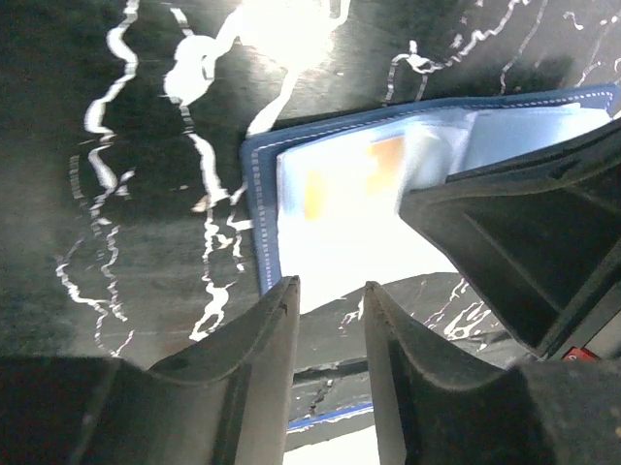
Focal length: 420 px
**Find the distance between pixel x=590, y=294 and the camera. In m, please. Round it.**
0.11 m

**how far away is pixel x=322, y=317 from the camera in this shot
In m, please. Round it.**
0.24 m

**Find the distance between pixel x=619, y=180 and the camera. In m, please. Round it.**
0.10 m

